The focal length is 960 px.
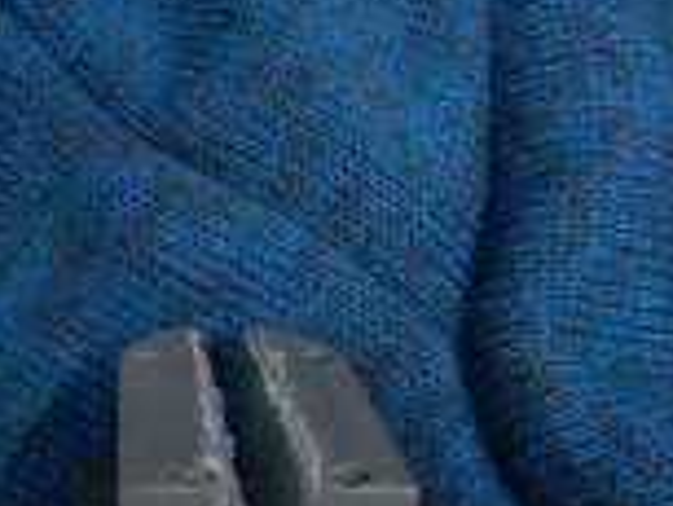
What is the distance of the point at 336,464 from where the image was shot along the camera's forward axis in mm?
78

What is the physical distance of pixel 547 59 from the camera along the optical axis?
0.496ft

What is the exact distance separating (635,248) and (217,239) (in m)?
0.056

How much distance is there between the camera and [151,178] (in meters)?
0.116

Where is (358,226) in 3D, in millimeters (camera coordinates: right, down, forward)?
(2, -3, 125)

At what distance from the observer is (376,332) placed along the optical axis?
11.8cm

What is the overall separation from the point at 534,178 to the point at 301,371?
2.26 inches

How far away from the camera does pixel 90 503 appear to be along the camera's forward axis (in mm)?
80

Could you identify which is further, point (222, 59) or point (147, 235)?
point (222, 59)

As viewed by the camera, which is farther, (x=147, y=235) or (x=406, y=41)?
(x=406, y=41)

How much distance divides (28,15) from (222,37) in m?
0.027

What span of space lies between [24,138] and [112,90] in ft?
0.054

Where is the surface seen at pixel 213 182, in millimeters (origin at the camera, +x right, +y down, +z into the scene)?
(-16, -9, 122)

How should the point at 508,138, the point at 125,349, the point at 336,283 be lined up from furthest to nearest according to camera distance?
the point at 508,138 > the point at 336,283 > the point at 125,349

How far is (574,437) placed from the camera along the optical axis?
0.114m

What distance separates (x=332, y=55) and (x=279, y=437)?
6.8cm

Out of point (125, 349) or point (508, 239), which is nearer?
point (125, 349)

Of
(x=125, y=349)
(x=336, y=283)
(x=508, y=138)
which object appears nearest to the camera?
(x=125, y=349)

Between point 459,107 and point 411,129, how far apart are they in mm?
12

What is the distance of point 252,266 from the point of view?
0.374ft

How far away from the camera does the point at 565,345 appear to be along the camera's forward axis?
0.392ft

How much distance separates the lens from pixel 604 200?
0.137 m

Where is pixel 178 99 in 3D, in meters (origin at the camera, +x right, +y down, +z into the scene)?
(-0.022, -0.021, 0.130)
